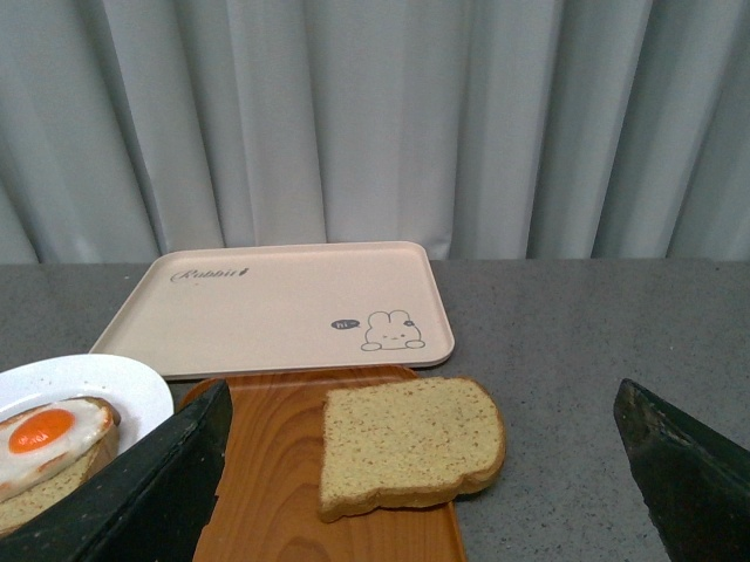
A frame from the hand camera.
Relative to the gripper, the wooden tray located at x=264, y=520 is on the left.
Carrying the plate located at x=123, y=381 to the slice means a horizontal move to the right in the frame.
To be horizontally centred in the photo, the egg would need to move right.
